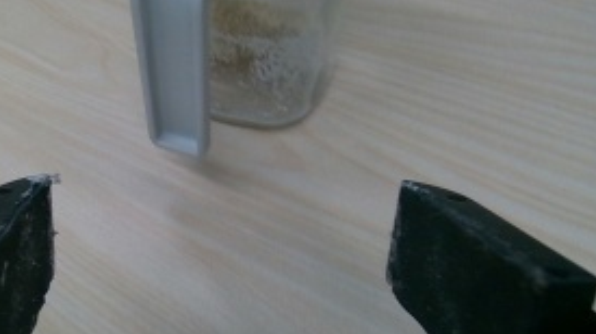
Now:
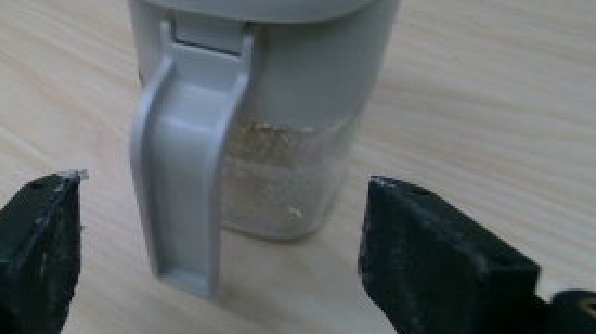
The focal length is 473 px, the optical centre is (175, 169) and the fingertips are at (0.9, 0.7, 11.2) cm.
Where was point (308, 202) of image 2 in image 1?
[294, 82]
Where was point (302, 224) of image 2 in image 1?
[290, 109]
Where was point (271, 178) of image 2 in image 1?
[258, 52]
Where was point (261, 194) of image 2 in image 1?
[249, 72]
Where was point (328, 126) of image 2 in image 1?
out of view
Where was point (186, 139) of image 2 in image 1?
out of view
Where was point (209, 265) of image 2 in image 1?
[200, 123]
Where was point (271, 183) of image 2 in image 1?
[258, 58]
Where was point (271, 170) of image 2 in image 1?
[258, 42]
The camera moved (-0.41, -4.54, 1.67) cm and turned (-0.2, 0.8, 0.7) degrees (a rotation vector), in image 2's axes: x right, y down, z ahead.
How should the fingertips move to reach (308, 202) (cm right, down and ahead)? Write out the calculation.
In image 1: (294, 82)
Lens distortion: small
Corrected for the turn = (294, 82) rotated by (0.2, -0.8, -0.7) degrees = (286, 79)
Parallax in y = 79 - 202 = -123 px
Pixels from centre = 79 - 169 = -90 px
Depth = (focal length · move down - pixels from centre · move ahead) / parallax = (473 · (-4.54) - (-90) · 1.67) / (-123) = (-2147.42 - (-150.3)) / (-123) = -1997.12 / (-123) = 16.2 cm
Right of the camera = (x - centre x) · depth / focal length = (308 - 175) · 16.2 / 473 = 4.6 cm
Down from the camera = (y - centre y) · depth / focal length = (202 - 169) · 16.2 / 473 = 1.1 cm
Offset = (right, down, depth) - fingertips = (4.6, 1.1, 16.2) - (0.9, 0.7, 11.2) = (3.7, 0.4, 5.0) cm
Between the fingers? no
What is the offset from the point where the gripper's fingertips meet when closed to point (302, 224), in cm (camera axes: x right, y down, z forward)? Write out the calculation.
In image 1: (290, 109)
Lens distortion: small
Corrected for the turn = (290, 109) rotated by (0.2, -0.8, -0.7) degrees = (282, 106)
Parallax in y = 106 - 224 = -118 px
Pixels from centre = 106 - 169 = -63 px
Depth = (focal length · move down - pixels from centre · move ahead) / parallax = (473 · (-4.54) - (-63) · 1.67) / (-118) = (-2147.42 - (-105.21)) / (-118) = -2042.21 / (-118) = 17.3 cm
Right of the camera = (x - centre x) · depth / focal length = (302 - 175) · 17.3 / 473 = 4.6 cm
Down from the camera = (y - centre y) · depth / focal length = (224 - 169) · 17.3 / 473 = 2.0 cm
Offset = (right, down, depth) - fingertips = (4.6, 2.0, 17.3) - (0.9, 0.7, 11.2) = (3.7, 1.3, 6.1) cm
Between the fingers? no
